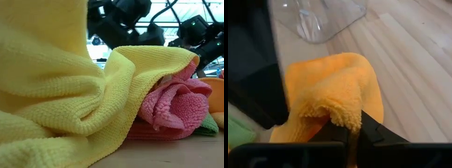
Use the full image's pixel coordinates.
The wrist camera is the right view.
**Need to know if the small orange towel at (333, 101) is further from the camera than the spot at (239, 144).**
No.

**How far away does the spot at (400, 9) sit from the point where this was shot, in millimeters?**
Roughly 304mm.

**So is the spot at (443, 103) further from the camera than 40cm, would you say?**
No.

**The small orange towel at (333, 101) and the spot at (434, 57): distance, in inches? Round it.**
Roughly 8in.

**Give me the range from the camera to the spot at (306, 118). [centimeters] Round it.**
Roughly 9cm.

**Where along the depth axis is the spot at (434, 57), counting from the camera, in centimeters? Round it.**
Roughly 22cm.

